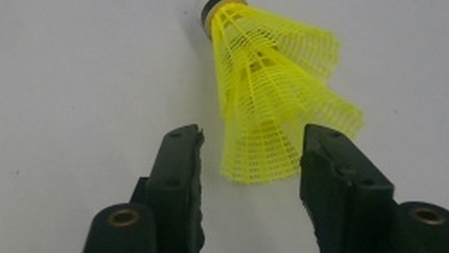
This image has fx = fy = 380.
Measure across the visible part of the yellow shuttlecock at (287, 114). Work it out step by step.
Actual size ≈ 8.0 cm
Opposite edges: (275, 15), (295, 174)
Size in the image = sqrt((295 - 275)^2 + (174 - 15)^2) = 160 px
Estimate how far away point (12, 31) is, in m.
0.198
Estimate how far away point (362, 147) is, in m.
0.214
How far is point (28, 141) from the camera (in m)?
0.178
